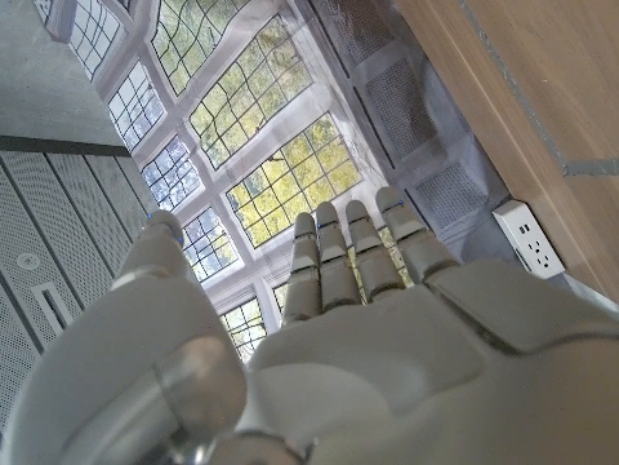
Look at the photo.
Is the spot at pixel (47,180) or the spot at pixel (392,98) the nearer one?
Answer:
The spot at pixel (392,98)
How far away from the viewer does the spot at pixel (192,151) sit? Round it.
Answer:
81 cm
Need to know how much deeper the spot at pixel (63,184) is than the spot at pixel (143,172). Round it.
Answer:
50 cm
Is the spot at pixel (524,141) further back in the scene than the spot at pixel (606,20)? Write 1 for yes and 0 for no.
Answer:
1
